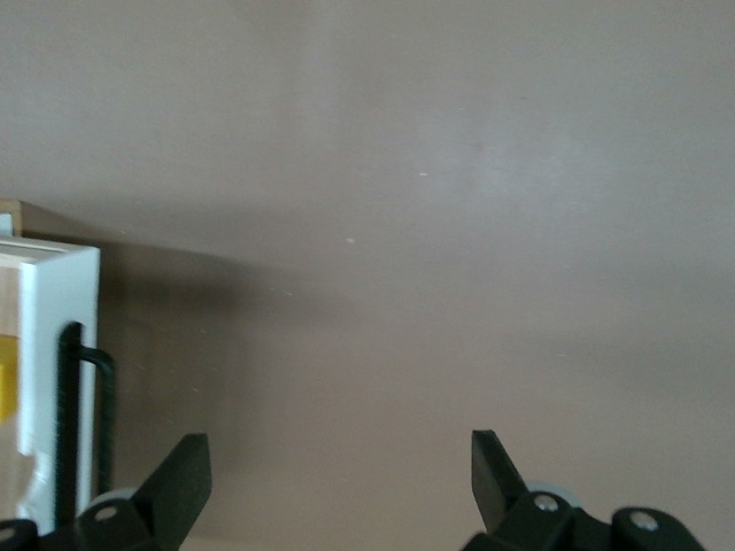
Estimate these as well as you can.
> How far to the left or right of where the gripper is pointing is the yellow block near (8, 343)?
0.283 m left
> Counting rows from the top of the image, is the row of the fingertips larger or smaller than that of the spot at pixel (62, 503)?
smaller
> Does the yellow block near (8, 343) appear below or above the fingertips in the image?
above
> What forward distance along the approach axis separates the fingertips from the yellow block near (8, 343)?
0.198 m
